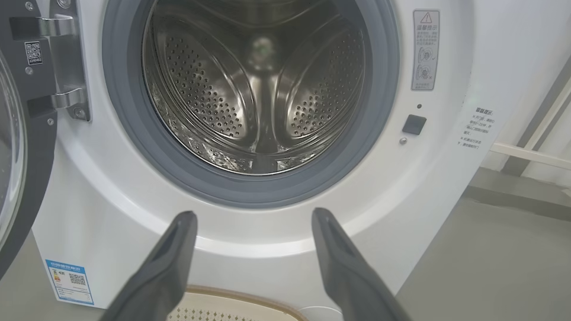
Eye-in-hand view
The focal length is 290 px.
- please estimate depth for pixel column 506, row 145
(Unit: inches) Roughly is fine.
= 50
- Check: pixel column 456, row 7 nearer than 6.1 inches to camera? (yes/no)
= no
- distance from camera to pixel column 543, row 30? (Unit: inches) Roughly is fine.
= 11
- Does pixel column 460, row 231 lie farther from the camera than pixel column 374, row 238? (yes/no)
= yes
